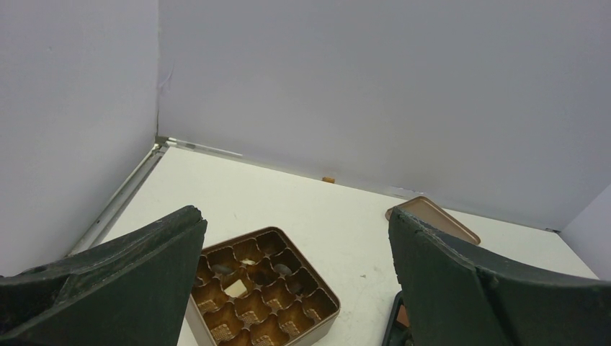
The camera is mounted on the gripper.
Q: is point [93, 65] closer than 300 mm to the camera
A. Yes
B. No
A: B
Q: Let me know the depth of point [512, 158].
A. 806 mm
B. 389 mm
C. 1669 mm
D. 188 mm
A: A
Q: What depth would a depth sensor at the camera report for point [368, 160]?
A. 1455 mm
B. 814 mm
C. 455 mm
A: B
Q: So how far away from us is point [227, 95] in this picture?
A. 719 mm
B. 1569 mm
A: A
